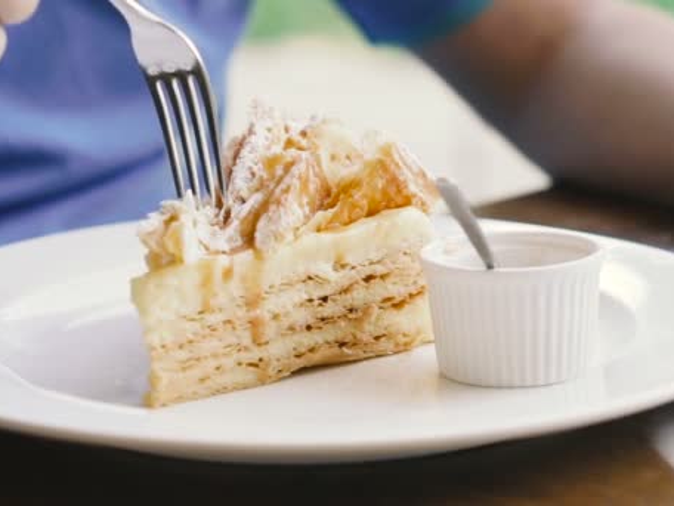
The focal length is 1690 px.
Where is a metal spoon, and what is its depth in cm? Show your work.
Position in the image: (466, 219)
Endpoints: (441, 178), (494, 268)
Size in pixels = sqrt((494 - 441)^2 + (268 - 178)^2) = 104 px
Real size ≈ 3.5 cm
Depth = focal length * real size / size in pixels = 1690 * 3.5 / 104 = 56.9 cm
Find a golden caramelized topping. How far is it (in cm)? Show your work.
Position in the image: (288, 190)
Endpoints: (138, 231), (413, 157)
Size in pixels = sqrt((413 - 138)^2 + (231 - 157)^2) = 285 px
Real size ≈ 10.3 cm
Depth = focal length * real size / size in pixels = 1690 * 10.3 / 285 = 61.1 cm
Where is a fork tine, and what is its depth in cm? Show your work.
Position in the image: (201, 138)
Endpoints: (188, 74), (216, 203)
Size in pixels = sqrt((216 - 188)^2 + (203 - 74)^2) = 132 px
Real size ≈ 5.1 cm
Depth = focal length * real size / size in pixels = 1690 * 5.1 / 132 = 65.3 cm
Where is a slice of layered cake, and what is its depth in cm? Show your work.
Position in the image: (286, 262)
Endpoints: (150, 354), (421, 167)
Size in pixels = sqrt((421 - 150)^2 + (354 - 167)^2) = 329 px
Real size ≈ 11.7 cm
Depth = focal length * real size / size in pixels = 1690 * 11.7 / 329 = 60.1 cm
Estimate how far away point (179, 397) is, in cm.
57.2
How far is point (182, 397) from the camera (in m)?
0.573
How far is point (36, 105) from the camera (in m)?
0.811
